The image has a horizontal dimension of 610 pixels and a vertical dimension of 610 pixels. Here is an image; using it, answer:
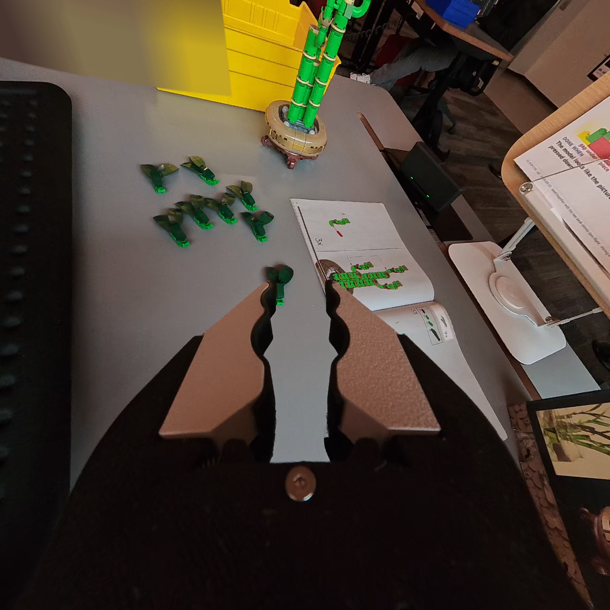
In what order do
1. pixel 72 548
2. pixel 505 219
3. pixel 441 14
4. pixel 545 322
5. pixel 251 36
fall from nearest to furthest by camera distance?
pixel 72 548
pixel 251 36
pixel 545 322
pixel 441 14
pixel 505 219

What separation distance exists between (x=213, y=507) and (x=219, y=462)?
1.6cm

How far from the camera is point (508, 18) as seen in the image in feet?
6.323

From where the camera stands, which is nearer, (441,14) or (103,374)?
(103,374)

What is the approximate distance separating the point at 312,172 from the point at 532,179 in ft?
1.001

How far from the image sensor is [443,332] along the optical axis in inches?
13.84

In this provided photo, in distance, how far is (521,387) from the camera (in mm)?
364

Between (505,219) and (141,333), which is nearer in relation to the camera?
(141,333)

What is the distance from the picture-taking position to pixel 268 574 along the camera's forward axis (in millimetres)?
40

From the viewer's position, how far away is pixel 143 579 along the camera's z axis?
39 millimetres

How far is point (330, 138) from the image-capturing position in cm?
49.5

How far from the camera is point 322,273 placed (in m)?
0.334

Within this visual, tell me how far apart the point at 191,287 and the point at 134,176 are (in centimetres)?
16.4

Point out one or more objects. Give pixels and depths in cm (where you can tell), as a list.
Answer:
- black mat (33,231): 22.1 cm
- grey table (132,313): 23.7 cm
- dark green leaf assembly (280,280)
- white stand (508,297): 43.3 cm
- open instruction booklet (363,231): 40.2 cm
- yellow bin (264,66): 39.1 cm

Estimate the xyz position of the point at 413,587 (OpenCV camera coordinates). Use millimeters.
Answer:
(16, 42, 38)

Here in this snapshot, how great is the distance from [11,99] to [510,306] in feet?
2.333

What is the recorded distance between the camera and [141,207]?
29.0cm

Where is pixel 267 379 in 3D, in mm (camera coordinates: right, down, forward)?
(-11, 22, 77)
